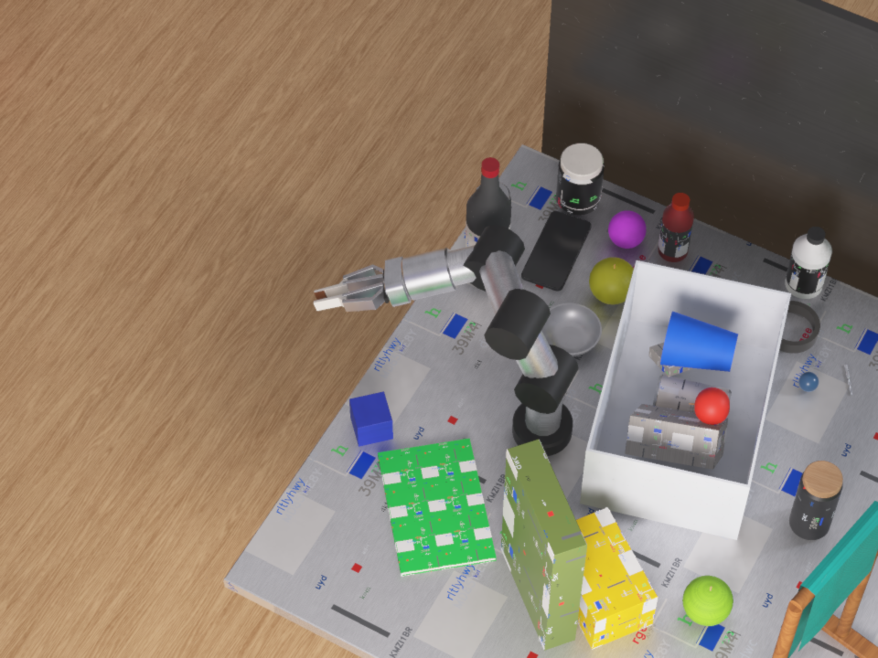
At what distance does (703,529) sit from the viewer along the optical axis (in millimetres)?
3449

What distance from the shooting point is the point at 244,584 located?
3402 millimetres

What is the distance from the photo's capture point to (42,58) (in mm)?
4877

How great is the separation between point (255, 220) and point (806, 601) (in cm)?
203.6

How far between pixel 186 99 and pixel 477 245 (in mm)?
1510

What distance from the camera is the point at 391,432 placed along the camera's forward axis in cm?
353.4

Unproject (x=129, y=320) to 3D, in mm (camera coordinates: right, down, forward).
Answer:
(-649, -18, 4475)

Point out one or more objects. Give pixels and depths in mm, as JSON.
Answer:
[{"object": "book", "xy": [436, 507], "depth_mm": 3468}, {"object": "box", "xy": [612, 584], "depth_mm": 3295}]

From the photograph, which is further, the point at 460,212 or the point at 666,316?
the point at 460,212

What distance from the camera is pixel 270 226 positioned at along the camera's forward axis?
461.3 cm

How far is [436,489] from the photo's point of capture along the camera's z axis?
11.441 ft

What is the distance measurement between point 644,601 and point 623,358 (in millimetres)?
516

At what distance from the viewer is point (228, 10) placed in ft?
16.277

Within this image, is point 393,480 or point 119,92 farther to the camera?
point 119,92

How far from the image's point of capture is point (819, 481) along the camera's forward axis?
10.940 feet

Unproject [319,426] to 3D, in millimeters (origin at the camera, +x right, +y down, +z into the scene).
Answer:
(-242, 198, 4332)

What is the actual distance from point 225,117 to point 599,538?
180.5 centimetres

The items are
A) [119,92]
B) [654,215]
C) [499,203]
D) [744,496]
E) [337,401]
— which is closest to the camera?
[744,496]
